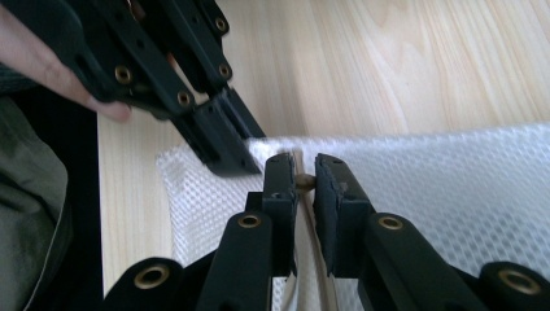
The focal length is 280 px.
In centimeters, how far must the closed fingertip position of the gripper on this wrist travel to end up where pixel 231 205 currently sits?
5.9

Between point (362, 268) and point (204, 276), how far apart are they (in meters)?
0.040

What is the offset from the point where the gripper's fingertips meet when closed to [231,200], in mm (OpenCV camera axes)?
(-33, 16, 45)

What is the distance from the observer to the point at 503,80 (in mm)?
193

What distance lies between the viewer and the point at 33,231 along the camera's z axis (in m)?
0.282

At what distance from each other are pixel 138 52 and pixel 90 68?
16 mm

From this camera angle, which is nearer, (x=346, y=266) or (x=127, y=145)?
(x=346, y=266)

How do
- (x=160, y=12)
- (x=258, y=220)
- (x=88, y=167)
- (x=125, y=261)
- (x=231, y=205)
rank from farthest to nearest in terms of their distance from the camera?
(x=88, y=167)
(x=125, y=261)
(x=231, y=205)
(x=160, y=12)
(x=258, y=220)

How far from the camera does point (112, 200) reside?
20.6cm

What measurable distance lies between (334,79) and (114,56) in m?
0.154

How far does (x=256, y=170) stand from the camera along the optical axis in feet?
0.428

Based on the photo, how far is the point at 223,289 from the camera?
0.167ft

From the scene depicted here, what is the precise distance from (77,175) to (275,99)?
249 millimetres

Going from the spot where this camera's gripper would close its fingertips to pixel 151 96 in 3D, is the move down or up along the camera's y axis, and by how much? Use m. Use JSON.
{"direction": "up", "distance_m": 0.030}

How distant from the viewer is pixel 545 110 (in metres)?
0.185

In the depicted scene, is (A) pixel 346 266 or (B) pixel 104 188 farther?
(B) pixel 104 188

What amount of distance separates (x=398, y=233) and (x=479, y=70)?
0.634 ft

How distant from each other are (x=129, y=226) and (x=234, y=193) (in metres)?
0.097

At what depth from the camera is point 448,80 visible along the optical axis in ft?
0.649

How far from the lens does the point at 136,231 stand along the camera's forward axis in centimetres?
19.9

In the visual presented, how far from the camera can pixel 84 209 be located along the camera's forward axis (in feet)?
1.000

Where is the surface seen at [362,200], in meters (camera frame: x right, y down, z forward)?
(0.023, 0.012, 0.074)

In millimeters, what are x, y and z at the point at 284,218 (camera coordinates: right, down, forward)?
(3, 17, 76)

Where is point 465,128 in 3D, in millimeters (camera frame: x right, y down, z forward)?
(129, -18, 188)

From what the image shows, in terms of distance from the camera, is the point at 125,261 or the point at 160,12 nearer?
the point at 160,12

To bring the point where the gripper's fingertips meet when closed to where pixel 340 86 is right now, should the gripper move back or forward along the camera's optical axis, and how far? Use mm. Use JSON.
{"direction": "forward", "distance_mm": 95}

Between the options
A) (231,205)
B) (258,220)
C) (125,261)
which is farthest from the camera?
(125,261)
